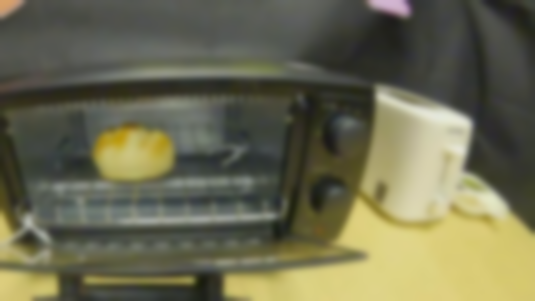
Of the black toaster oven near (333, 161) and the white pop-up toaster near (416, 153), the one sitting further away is the white pop-up toaster.
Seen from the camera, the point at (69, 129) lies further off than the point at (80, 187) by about 0.055 metres.
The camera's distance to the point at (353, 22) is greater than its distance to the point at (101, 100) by 0.486 metres.
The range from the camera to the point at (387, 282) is 0.285 metres.
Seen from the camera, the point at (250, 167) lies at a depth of 0.394 metres.
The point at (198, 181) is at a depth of 0.364 metres.
